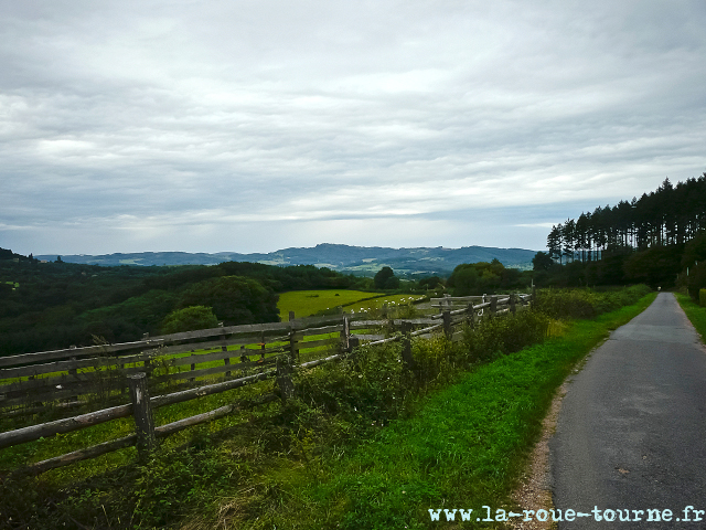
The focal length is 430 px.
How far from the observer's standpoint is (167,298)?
170 feet

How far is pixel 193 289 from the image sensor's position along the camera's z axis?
153 feet

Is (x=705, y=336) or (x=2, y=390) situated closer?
(x=2, y=390)

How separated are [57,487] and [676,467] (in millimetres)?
6710

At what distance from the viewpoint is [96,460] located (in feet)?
20.6

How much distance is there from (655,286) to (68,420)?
94176 millimetres

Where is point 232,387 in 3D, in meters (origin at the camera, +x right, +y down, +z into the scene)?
(-1.54, 1.55, 5.51)

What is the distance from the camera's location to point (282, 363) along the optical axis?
20.8 feet

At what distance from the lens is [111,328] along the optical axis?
4069 cm

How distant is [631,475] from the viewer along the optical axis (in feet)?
16.3

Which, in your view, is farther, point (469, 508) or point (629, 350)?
point (629, 350)

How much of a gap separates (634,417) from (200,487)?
21.8 feet

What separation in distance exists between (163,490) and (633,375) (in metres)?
10.2

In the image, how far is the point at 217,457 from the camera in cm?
502

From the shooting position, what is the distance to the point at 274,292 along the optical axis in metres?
57.6

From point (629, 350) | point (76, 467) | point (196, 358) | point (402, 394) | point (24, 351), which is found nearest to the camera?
point (76, 467)

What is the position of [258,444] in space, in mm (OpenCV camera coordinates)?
(-1209, 2297, 5551)

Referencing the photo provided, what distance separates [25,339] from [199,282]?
60.2 ft

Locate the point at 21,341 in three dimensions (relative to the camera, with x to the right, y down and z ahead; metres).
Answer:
(-30.04, 6.95, 39.25)

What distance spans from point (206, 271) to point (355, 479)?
216 ft

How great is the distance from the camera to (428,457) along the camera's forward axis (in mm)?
5602

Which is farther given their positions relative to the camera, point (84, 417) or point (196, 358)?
point (196, 358)

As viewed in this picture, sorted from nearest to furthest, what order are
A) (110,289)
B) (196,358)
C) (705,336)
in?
(196,358) < (705,336) < (110,289)
